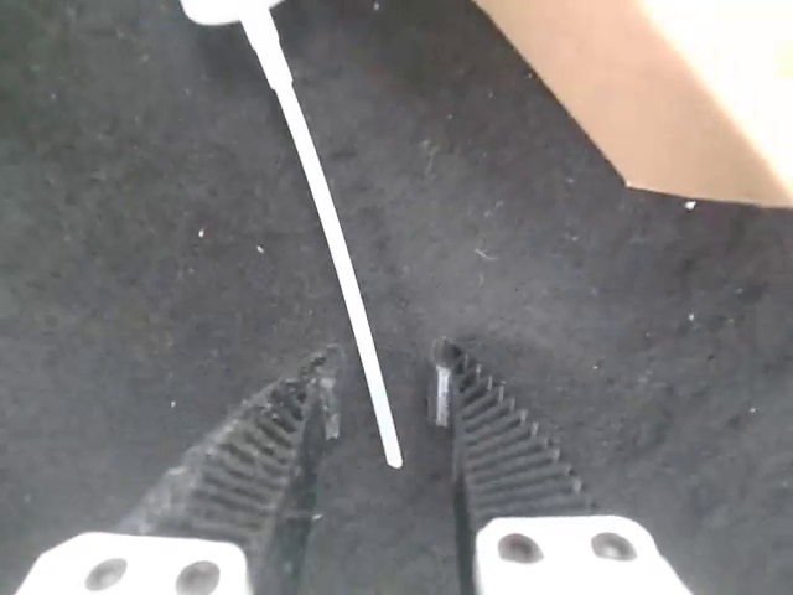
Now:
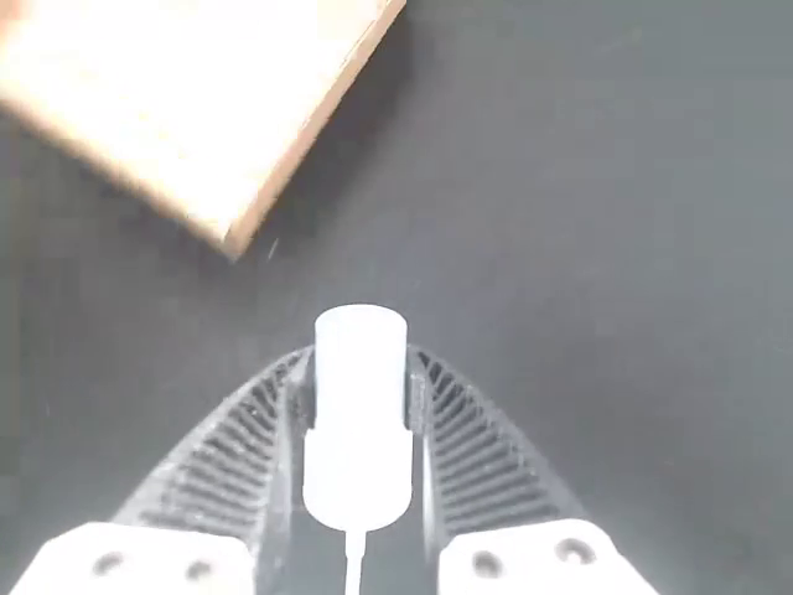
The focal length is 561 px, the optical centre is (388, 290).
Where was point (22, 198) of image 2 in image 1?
out of view
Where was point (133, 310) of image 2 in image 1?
[407, 244]
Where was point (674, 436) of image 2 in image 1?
out of view
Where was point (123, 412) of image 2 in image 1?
[349, 419]
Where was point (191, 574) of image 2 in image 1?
on the gripper
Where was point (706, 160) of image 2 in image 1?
out of view
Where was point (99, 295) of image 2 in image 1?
[354, 199]
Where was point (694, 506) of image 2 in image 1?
out of view
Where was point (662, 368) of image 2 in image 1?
out of view
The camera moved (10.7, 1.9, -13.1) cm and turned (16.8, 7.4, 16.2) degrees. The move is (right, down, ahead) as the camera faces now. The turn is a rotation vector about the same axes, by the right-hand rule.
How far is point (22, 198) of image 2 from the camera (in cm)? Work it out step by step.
Match in image 1: out of view, so can't triangulate
Estimated depth ~ 25.7 cm
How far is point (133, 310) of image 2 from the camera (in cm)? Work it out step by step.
Match in image 1: (407, 244)
Lens distortion: small
Corrected for the turn = (407, 244) rotated by (-16.8, -7.4, -16.2) degrees = (344, 415)
Disparity in x = 344 - 133 = 211 px
Pixels from centre = 344 - 388 = -44 px
Depth = (focal length * move right - pixels from centre * move ahead) / disparity = (561 * 10.7 - (-44) * (-13.1)) / 211 = (6002.7 - 576.4) / 211 = 5426.3 / 211 = 25.7 cm
